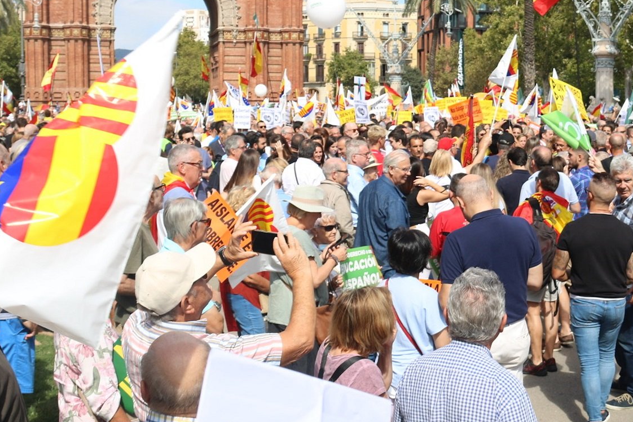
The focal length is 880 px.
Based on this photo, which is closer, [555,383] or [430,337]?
[430,337]

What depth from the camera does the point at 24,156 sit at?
281 cm

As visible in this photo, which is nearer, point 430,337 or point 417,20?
point 430,337

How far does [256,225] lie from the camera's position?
4.62 m

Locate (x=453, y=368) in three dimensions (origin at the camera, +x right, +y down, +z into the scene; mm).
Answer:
(539, 620, 3475)

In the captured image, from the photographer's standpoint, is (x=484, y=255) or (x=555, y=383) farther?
(x=555, y=383)

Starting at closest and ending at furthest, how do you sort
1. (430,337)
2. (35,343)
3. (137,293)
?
(137,293)
(430,337)
(35,343)

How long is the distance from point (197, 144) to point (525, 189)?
619 cm

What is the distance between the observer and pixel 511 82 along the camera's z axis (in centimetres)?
1618

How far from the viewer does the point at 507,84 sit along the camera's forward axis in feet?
52.5

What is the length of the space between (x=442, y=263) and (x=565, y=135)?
471cm

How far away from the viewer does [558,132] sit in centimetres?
992

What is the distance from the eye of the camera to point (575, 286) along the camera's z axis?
638 centimetres

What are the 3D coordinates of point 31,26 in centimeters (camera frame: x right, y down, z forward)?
(-1444, -938, 4566)

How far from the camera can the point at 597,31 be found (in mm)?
25396

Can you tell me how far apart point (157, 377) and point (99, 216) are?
20.8 inches

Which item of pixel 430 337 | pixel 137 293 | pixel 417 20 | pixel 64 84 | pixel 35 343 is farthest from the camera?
pixel 417 20

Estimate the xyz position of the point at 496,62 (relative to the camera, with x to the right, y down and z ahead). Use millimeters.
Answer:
(11556, -9563, 56118)

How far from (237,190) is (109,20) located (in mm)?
42243

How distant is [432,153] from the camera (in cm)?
1079

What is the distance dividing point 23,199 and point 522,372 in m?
4.55

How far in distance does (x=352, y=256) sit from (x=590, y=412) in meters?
2.40

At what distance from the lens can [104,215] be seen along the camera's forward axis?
278 centimetres
